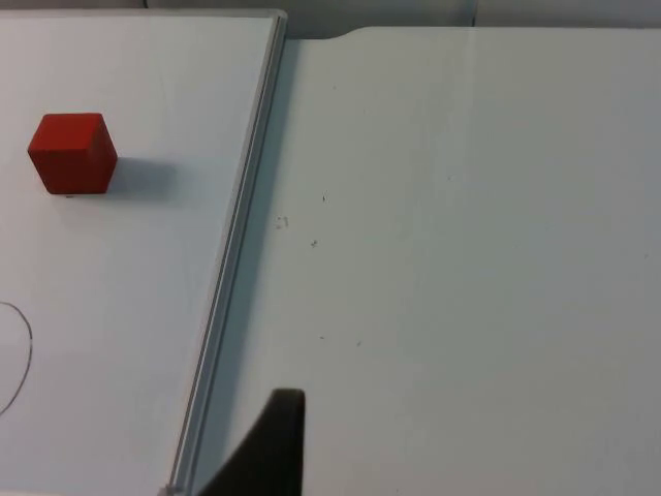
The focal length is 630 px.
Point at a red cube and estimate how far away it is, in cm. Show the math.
Pixel: (71, 154)
Opposite edges: (29, 154), (116, 152)
Size in the image = √((116 - 29)² + (154 - 152)²) = 87 px
Real size ≈ 7.1 cm
Distance from the camera = focal length × real size / size in the image = 630 × 7.1 / 87 = 51.4 cm
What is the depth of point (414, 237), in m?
0.515
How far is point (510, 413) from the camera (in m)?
0.410
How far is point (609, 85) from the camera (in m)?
0.639
